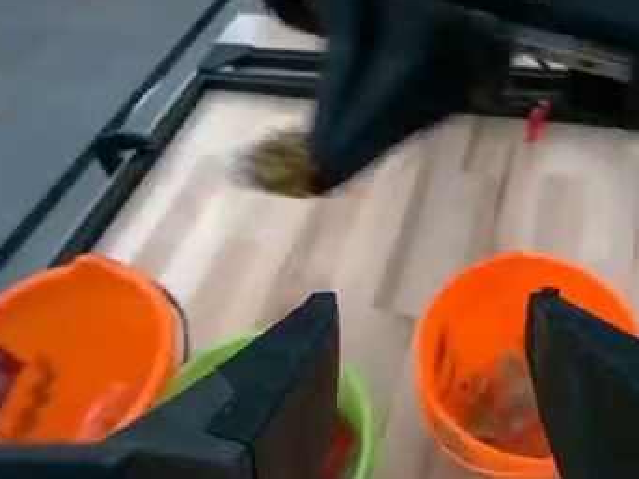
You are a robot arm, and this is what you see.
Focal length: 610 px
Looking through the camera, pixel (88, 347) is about 51 centimeters away.
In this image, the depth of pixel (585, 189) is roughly 59 centimeters.
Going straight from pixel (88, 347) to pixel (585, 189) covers 48 centimeters.
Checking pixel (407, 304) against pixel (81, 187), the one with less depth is pixel (407, 304).
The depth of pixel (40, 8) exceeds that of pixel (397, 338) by 251 centimeters.
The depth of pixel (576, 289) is 41 centimeters.
